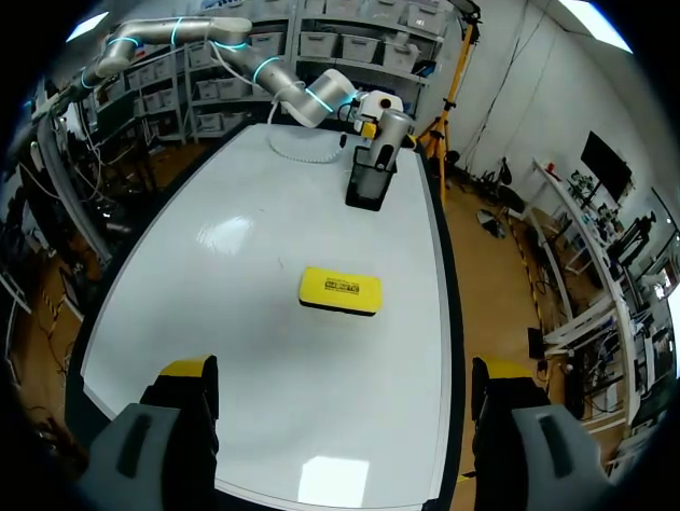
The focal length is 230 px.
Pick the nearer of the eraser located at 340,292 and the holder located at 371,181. eraser
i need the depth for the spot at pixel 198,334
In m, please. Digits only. 0.251
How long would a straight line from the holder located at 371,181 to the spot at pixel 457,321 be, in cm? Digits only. 28.1
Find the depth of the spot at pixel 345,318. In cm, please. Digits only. 30.0
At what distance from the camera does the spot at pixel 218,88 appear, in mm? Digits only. 1528
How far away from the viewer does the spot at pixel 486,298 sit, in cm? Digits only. 132.0
